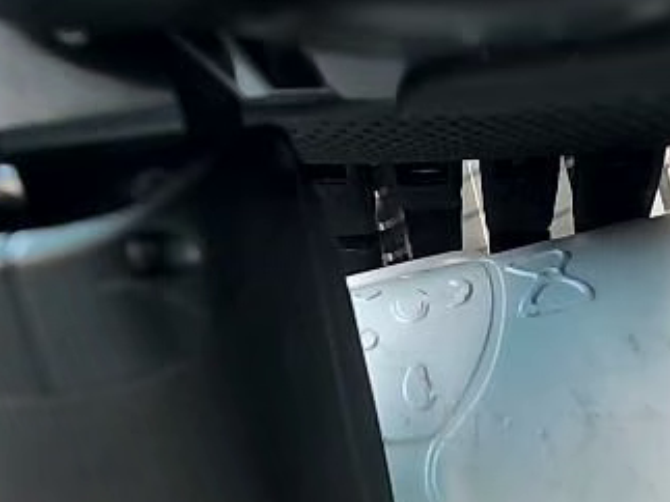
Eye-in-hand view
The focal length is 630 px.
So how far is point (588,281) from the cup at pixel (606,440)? Best guess: 2.5 centimeters.
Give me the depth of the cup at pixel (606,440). The depth is 8.3 centimeters.
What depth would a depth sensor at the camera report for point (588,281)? Roughly 9.1 centimeters.
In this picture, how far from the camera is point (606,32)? That's 4.8 centimeters.
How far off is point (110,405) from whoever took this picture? Roughly 4.7 centimeters from the viewpoint.
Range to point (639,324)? Maybe 8.7 centimeters.
